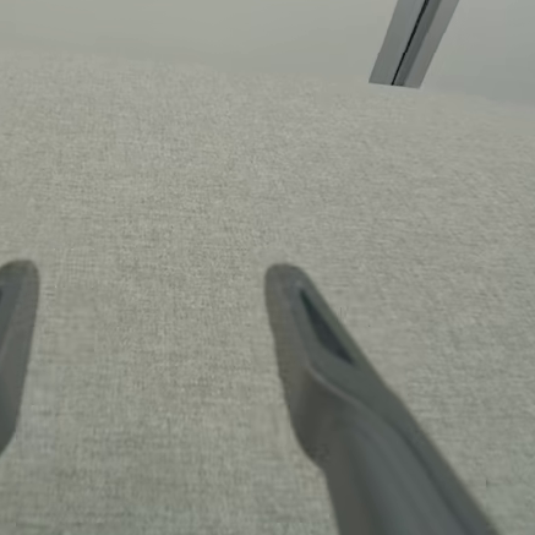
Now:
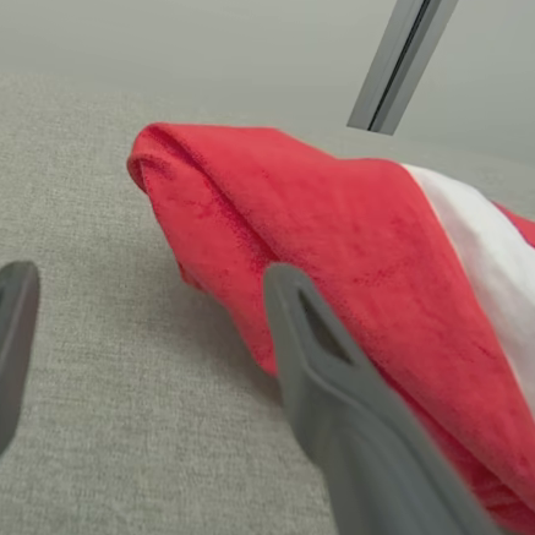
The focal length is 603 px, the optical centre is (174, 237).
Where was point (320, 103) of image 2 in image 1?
[343, 58]
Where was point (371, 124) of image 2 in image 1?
[396, 75]
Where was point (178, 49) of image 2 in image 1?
[181, 6]
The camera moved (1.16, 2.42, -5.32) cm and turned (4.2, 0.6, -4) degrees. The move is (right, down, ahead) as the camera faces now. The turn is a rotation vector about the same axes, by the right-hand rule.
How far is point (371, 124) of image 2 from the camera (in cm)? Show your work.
Same point in image 1: (396, 75)
Lens distortion: small
Corrected for the turn = (396, 75) rotated by (-4.2, -0.6, 4) degrees = (394, 137)
Disparity in x = 394 - 371 = 23 px
Pixels from centre = 394 - 174 = 220 px
Depth = (focal length · move right - pixels from centre · move ahead) / disparity = (603 · 1.16 - 220 · (-5.32)) / 23 = (699.48 - (-1170.4)) / 23 = 1869.88 / 23 = 81.3 cm
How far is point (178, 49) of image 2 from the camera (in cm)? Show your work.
Same point in image 1: (181, 6)
Lens distortion: small
Corrected for the turn = (181, 6) rotated by (-4.2, -0.6, 4) degrees = (189, 56)
Disparity in x = 189 - 178 = 11 px
Pixels from centre = 189 - 174 = 15 px
Depth = (focal length · move right - pixels from centre · move ahead) / disparity = (603 · 1.16 - 15 · (-5.32)) / 11 = (699.48 - (-79.8)) / 11 = 779.28 / 11 = 70.8 cm
